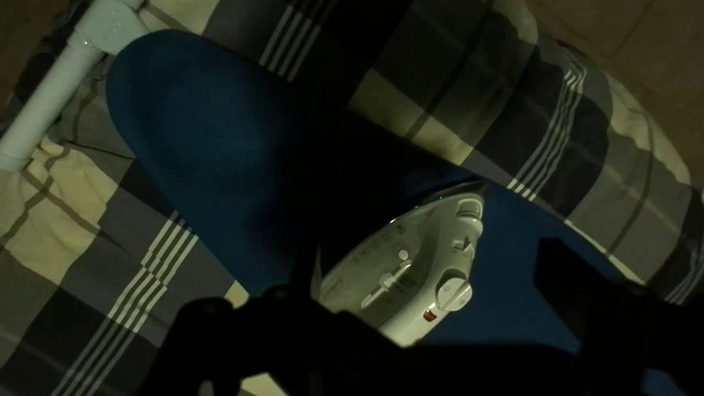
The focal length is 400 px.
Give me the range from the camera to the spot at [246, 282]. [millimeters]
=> 454
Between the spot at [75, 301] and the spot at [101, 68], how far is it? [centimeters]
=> 25.8
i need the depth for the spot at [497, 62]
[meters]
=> 0.452
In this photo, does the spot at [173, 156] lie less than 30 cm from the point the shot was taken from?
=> No.
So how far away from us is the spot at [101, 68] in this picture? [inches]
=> 16.4
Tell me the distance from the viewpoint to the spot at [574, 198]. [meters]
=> 0.481
